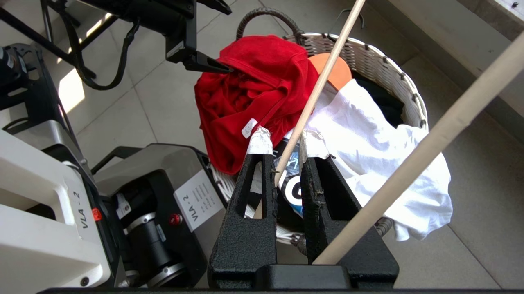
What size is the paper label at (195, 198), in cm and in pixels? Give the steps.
Actual size ~ 9.8 cm
Opposite edges: (186, 181), (207, 219)
Size in pixels = sqrt((207 - 186)**2 + (219 - 181)**2) = 43 px
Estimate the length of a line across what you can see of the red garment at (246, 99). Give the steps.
Actual size ~ 21.5 cm
Opposite edges: (205, 141), (300, 46)
Size in pixels = sqrt((300 - 205)**2 + (141 - 46)**2) = 134 px
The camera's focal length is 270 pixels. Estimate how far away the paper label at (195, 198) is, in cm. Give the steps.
Depth = focal length * actual size / size in pixels = 270 * 9.8 / 43 = 61.5 cm
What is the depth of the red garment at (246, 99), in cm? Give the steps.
Depth = focal length * actual size / size in pixels = 270 * 21.5 / 134 = 43.3 cm
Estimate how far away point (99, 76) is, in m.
1.197
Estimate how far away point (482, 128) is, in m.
0.620
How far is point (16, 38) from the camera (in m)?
1.389
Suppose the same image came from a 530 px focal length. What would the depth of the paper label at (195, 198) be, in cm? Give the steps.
Depth = focal length * actual size / size in pixels = 530 * 9.8 / 43 = 120.8 cm
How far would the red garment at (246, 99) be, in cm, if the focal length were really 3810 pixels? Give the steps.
Depth = focal length * actual size / size in pixels = 3810 * 21.5 / 134 = 611.3 cm
